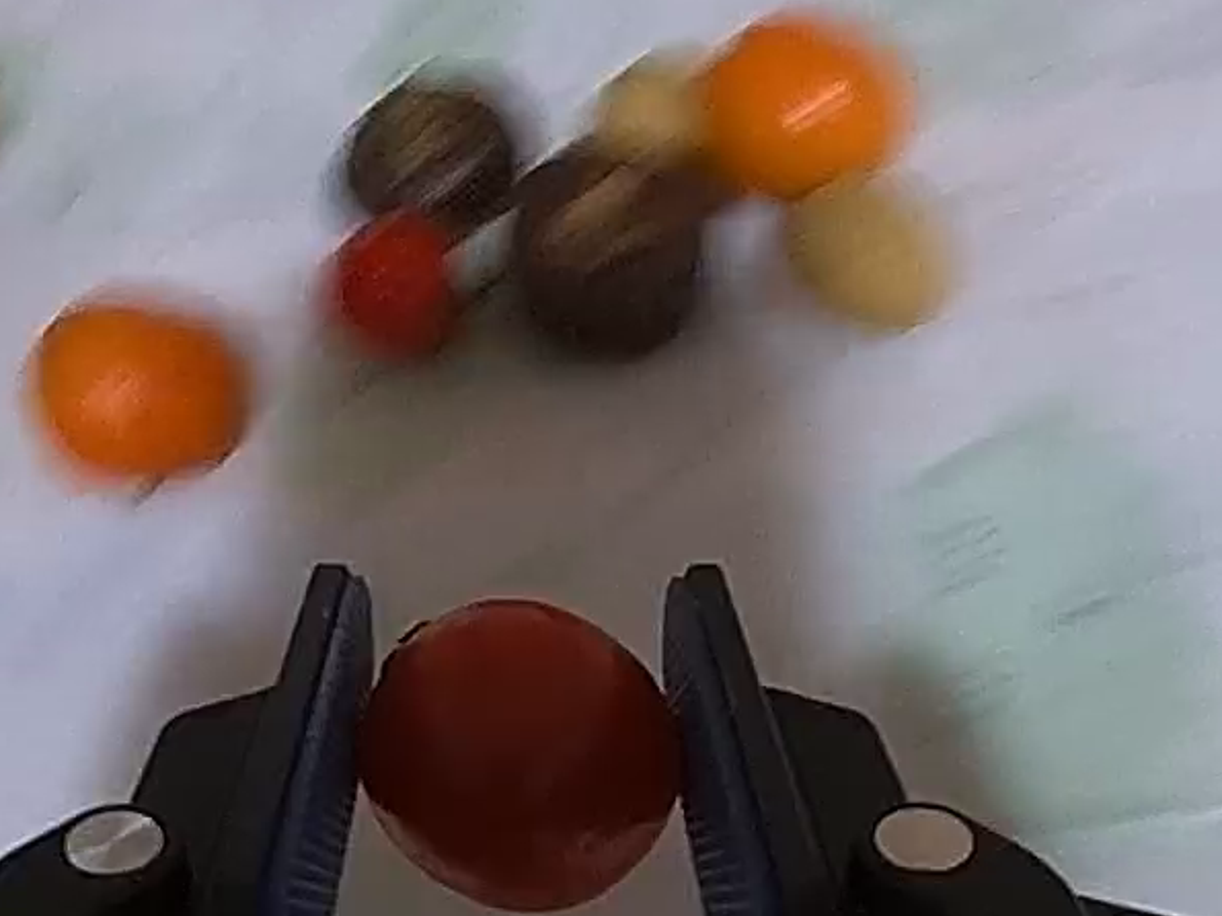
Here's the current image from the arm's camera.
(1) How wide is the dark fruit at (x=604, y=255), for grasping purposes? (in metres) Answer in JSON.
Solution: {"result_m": 0.033}
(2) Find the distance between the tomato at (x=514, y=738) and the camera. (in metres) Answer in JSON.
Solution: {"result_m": 0.098}
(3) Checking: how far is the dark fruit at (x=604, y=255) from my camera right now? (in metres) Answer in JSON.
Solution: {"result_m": 0.208}
